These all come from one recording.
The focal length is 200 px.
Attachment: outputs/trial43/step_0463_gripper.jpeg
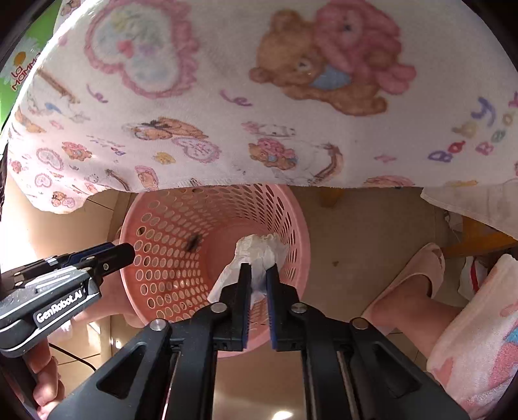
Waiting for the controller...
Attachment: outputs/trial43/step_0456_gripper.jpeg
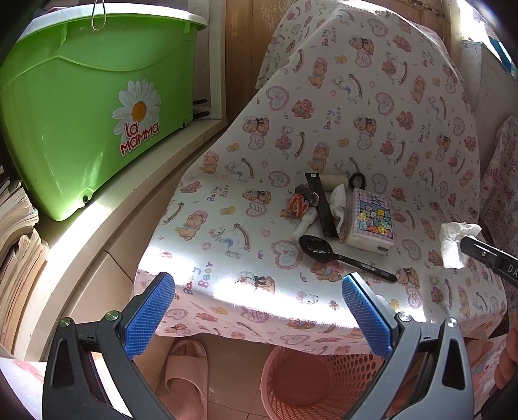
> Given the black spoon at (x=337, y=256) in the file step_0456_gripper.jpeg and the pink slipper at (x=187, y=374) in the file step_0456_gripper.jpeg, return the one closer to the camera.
black spoon
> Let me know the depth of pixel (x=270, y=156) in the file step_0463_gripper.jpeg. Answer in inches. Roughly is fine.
3
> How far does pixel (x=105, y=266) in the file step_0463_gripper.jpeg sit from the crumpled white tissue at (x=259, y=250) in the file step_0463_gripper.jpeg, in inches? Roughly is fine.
4
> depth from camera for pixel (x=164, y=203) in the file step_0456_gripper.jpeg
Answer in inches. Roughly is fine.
13
